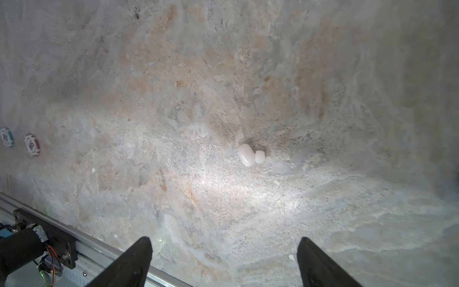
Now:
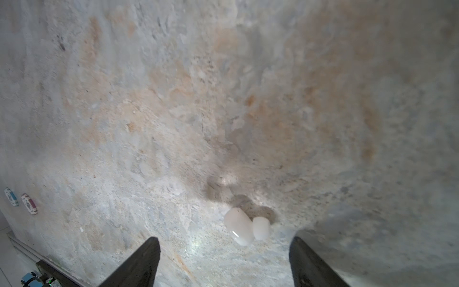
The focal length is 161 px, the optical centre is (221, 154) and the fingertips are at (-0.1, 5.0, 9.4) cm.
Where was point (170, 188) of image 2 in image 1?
[198, 131]
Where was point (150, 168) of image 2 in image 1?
[185, 116]
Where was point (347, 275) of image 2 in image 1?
[303, 189]
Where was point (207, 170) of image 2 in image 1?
[230, 119]
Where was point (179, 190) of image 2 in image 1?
[205, 133]
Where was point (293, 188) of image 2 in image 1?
[282, 133]
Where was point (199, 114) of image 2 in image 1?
[234, 82]
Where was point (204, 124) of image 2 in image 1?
[235, 88]
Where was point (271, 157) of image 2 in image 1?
[273, 113]
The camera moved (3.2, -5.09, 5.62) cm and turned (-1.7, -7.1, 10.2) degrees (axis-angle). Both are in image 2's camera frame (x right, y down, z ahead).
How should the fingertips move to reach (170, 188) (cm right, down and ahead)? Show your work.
Same point in image 1: (198, 131)
Lens distortion: small, but non-square pixels can throw off triangulation
Depth by eye: about 12.6 cm
Right of the camera: about -4.0 cm
Down from the camera: about 2.4 cm
From the fingertips = (right, down, depth) - fingertips = (-4.0, 2.4, 12.6) - (-0.1, 5.0, 9.4) = (-3.9, -2.6, 3.2) cm
Between the fingers? no
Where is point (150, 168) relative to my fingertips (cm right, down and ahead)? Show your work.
Same point in image 1: (185, 116)
Lens distortion: small, but non-square pixels can throw off triangulation
Depth by eye: about 12.9 cm
Right of the camera = (x - centre x) * depth / focal length = (150 - 221) * 12.9 / 161 = -5.7 cm
Down from the camera = (y - centre y) * depth / focal length = (168 - 154) * 12.9 / 161 = 1.1 cm
From the fingertips = (right, down, depth) - fingertips = (-5.7, 1.1, 12.9) - (-0.1, 5.0, 9.4) = (-5.6, -3.9, 3.5) cm
Between the fingers? no
